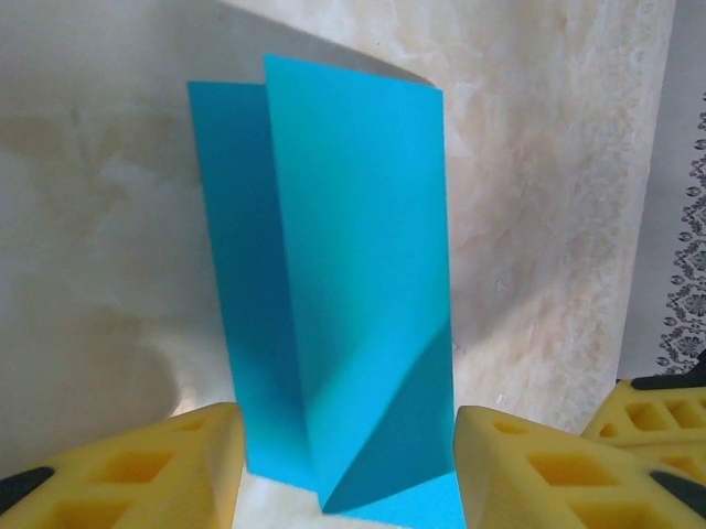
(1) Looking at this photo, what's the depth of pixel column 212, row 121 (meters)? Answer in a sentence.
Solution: Relative to the camera, pixel column 212, row 121 sits at a depth of 0.088 m.
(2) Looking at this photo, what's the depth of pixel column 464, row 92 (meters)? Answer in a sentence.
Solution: Relative to the camera, pixel column 464, row 92 sits at a depth of 0.172 m.
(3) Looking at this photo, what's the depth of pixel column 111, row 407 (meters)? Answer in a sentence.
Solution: Relative to the camera, pixel column 111, row 407 sits at a depth of 0.087 m.
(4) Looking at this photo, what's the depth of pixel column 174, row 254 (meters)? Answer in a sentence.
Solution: Relative to the camera, pixel column 174, row 254 sits at a depth of 0.092 m.
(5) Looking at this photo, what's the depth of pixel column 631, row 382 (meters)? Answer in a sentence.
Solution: Relative to the camera, pixel column 631, row 382 sits at a depth of 0.157 m.
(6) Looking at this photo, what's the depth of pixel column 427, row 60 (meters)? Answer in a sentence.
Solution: Relative to the camera, pixel column 427, row 60 sits at a depth of 0.150 m.
